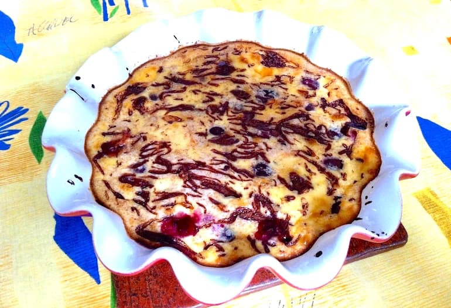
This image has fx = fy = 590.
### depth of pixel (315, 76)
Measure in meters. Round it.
0.56 m.

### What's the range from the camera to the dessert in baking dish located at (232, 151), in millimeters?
496 mm.

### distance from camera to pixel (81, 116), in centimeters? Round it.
51 cm.

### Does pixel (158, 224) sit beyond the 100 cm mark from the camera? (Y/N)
N.

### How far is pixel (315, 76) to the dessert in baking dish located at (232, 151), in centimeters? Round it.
12 cm.

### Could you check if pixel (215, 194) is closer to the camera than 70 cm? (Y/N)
Y.

